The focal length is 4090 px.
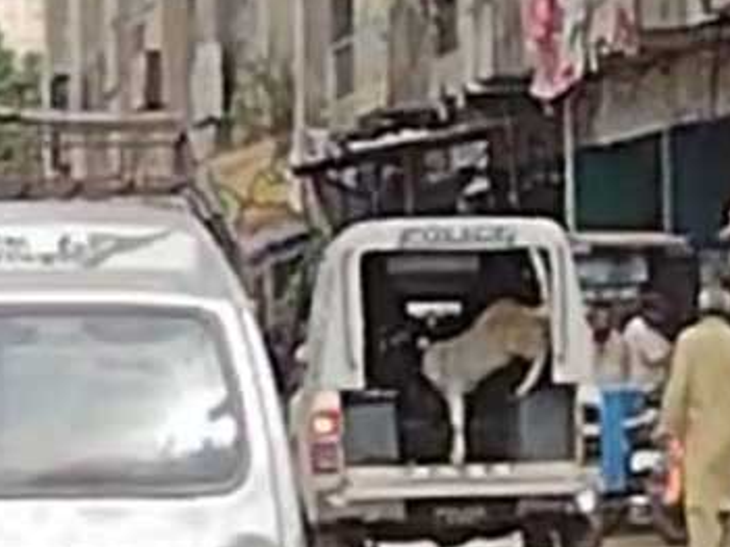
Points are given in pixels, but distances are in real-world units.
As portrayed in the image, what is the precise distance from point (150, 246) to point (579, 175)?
103ft

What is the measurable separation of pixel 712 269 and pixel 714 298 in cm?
934

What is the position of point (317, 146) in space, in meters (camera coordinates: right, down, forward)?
(-0.59, -1.57, 50.65)

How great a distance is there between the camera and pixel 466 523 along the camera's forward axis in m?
24.7

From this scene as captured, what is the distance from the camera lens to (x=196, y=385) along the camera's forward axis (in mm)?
11345

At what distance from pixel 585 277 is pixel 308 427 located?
5139 mm

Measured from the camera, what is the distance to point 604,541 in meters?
27.1

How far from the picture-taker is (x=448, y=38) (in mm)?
47260

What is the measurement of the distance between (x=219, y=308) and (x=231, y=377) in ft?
0.87

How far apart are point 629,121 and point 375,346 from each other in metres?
14.8

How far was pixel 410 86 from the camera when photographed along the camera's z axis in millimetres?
48230

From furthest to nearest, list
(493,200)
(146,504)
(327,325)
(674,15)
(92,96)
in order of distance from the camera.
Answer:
(92,96), (493,200), (674,15), (327,325), (146,504)

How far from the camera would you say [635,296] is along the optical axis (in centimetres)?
2954

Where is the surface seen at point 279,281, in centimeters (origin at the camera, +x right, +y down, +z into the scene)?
(-107, 10, 5113)

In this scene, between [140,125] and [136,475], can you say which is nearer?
[136,475]

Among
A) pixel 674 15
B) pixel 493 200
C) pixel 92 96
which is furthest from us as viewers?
pixel 92 96

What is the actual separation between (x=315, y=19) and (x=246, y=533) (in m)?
46.2

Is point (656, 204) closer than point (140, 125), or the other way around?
point (656, 204)

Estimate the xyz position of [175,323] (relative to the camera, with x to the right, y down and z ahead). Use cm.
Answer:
(-53, 14, 1147)

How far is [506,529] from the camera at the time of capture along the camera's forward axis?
81.3 feet

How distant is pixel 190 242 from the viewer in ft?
39.5

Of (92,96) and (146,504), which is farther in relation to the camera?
(92,96)

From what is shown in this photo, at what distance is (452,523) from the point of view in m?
24.7
